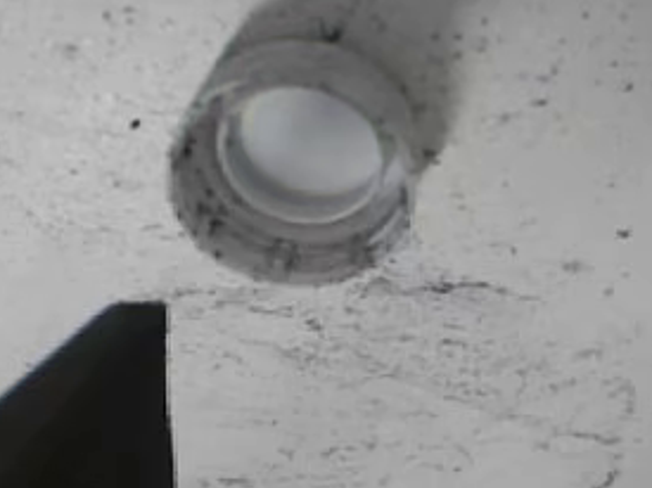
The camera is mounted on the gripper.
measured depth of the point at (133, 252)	163 mm
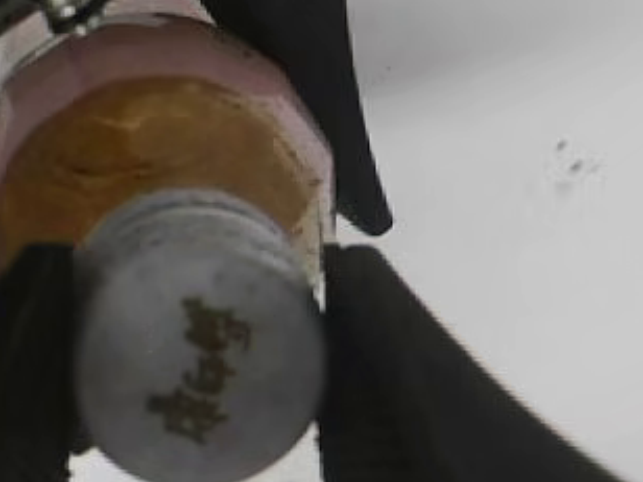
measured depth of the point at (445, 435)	83 mm
